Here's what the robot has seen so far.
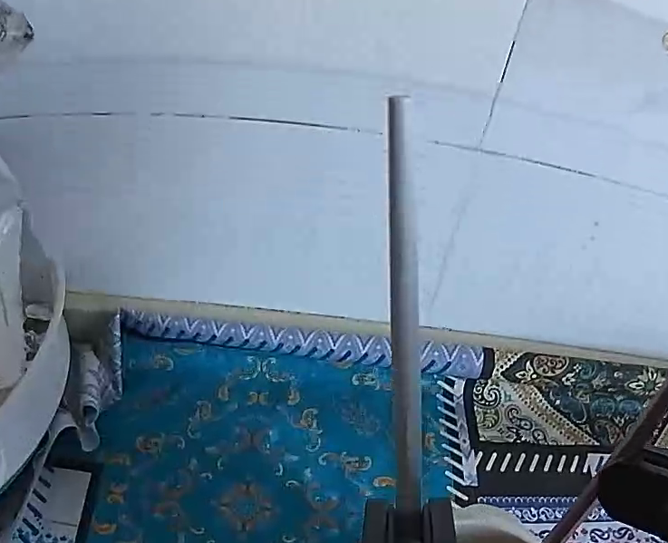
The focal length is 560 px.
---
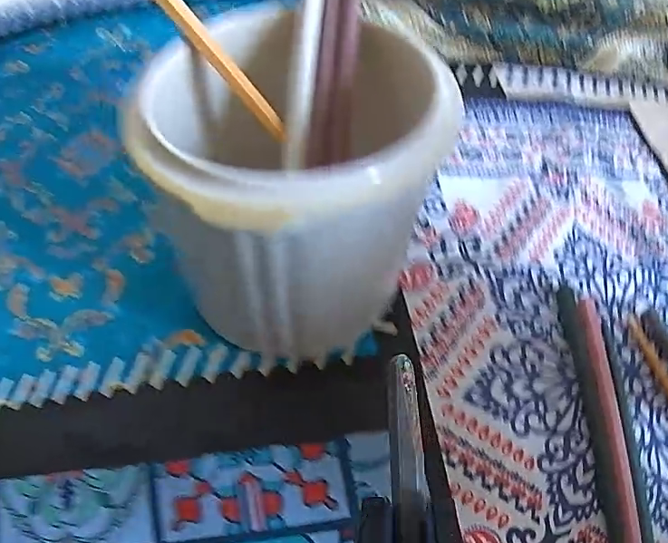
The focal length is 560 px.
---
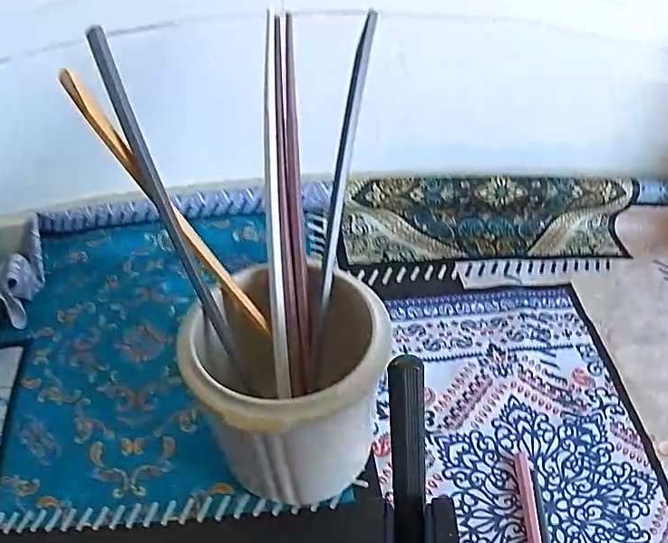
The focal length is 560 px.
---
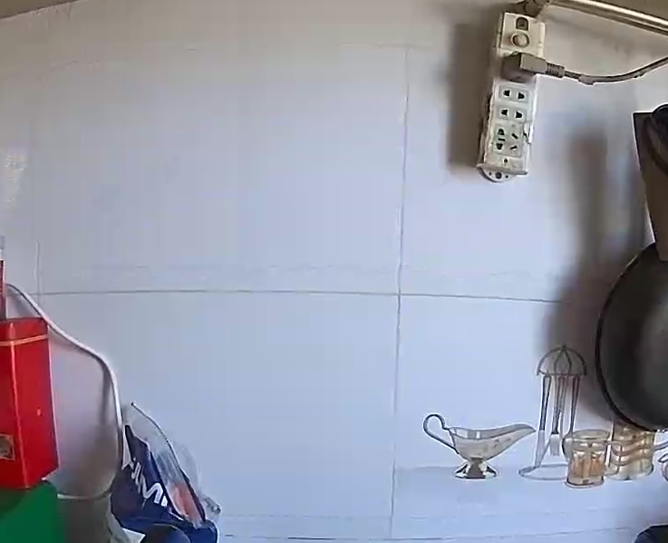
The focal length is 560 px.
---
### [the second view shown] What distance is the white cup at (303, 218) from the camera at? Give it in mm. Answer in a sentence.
The depth is 126 millimeters.

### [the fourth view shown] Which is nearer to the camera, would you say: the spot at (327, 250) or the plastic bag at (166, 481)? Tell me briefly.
Looks like the plastic bag at (166, 481).

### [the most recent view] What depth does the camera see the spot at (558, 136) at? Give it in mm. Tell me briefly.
Looks like 618 millimeters.

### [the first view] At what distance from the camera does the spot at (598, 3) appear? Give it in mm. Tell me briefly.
Depth: 220 millimeters.

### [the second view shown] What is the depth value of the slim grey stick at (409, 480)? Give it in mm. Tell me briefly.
Looks like 119 millimeters.

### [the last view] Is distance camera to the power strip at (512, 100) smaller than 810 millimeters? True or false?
true

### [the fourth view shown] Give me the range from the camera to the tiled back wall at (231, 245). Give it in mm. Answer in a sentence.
That's 627 millimeters.

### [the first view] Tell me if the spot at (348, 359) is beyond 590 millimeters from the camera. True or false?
false

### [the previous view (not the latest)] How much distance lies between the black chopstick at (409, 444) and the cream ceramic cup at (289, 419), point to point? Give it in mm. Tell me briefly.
About 91 millimeters apart.

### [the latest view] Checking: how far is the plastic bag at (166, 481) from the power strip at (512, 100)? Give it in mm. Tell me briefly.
roughly 546 millimeters

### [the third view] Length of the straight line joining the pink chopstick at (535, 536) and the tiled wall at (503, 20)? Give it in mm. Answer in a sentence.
That's roughly 329 millimeters.

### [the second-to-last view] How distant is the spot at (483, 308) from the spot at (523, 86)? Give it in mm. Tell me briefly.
Estimated: 170 millimeters.

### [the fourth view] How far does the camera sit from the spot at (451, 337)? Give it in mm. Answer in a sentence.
I'd estimate 620 millimeters.

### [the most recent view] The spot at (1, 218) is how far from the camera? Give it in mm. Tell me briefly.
Around 636 millimeters.

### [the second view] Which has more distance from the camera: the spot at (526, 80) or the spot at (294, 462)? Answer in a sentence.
That's the spot at (526, 80).

